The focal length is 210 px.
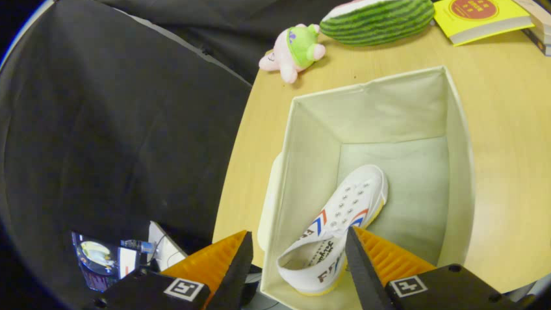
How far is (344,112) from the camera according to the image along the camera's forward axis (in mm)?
279

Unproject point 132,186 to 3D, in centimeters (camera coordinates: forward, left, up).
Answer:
(78.2, 63.6, -15.5)

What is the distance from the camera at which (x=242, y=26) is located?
2.295 ft

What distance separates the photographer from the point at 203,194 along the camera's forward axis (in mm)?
973

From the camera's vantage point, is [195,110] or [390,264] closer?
[390,264]

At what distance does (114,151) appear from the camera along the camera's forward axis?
2.324ft

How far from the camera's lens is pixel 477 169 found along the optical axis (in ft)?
0.691

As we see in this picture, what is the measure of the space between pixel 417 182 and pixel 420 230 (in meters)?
0.086

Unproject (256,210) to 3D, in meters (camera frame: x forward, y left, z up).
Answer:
(0.487, 0.046, -0.151)

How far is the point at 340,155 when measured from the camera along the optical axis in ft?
1.252

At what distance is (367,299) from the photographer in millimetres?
75

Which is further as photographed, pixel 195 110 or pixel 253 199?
pixel 195 110

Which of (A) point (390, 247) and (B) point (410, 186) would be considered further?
(B) point (410, 186)

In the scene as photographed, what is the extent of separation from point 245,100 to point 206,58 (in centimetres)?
31.5

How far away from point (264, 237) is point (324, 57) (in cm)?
56.1

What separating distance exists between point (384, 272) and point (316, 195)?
227mm

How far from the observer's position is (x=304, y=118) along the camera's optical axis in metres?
0.284
